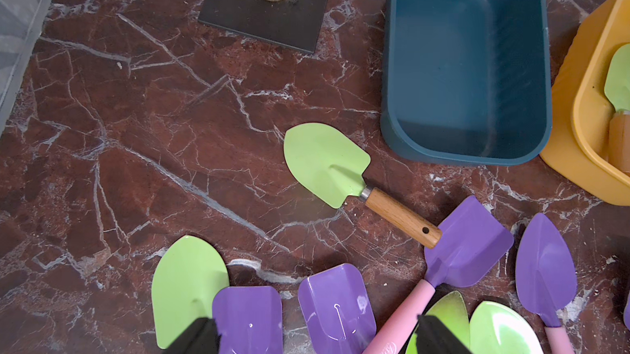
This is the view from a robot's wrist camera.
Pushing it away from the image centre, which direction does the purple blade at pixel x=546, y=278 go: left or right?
Right
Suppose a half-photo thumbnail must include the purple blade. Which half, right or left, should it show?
Right
